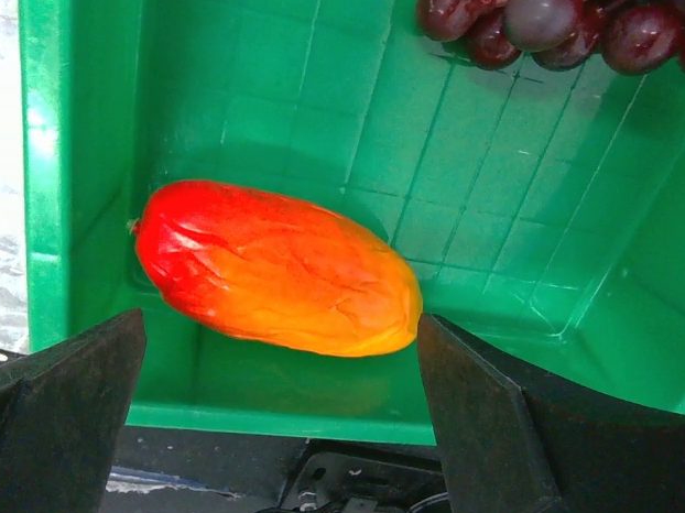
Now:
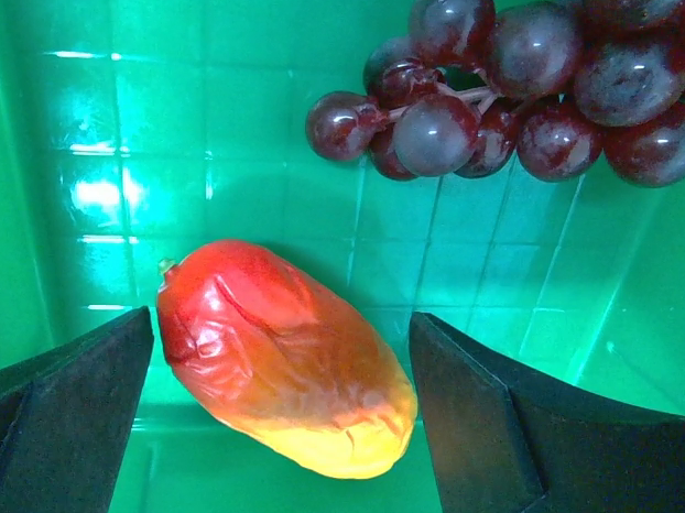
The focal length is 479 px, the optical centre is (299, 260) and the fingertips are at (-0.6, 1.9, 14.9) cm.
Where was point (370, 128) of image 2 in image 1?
[477, 10]
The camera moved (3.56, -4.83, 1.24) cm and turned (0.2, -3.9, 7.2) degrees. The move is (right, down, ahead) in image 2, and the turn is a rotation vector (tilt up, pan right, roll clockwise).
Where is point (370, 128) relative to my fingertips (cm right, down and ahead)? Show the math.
Match in image 1: (477, 10)
Lens distortion: small
Without the rotation = (477, 10) rotated by (-0.2, 3.9, -7.2) degrees = (481, -17)
Disparity in y = -17 - 128 = -145 px
Pixels from centre = -17 - 260 = -277 px
Depth = (focal length × move down - pixels from centre × move ahead) / disparity = (479 × (-4.83) - (-277) × 1.24) / (-145) = (-2313.57 - (-343.48)) / (-145) = -1970.09 / (-145) = 13.6 cm
Right of the camera = (x - centre x) × depth / focal length = (370 - 299) × 13.6 / 479 = 2.0 cm
Down from the camera = (y - centre y) × depth / focal length = (128 - 260) × 13.6 / 479 = -3.7 cm
Offset = (right, down, depth) - fingertips = (2.0, -3.7, 13.6) - (-0.6, 1.9, 14.9) = (2.6, -5.6, -1.3) cm
Would the fingertips close on that exact spot? no
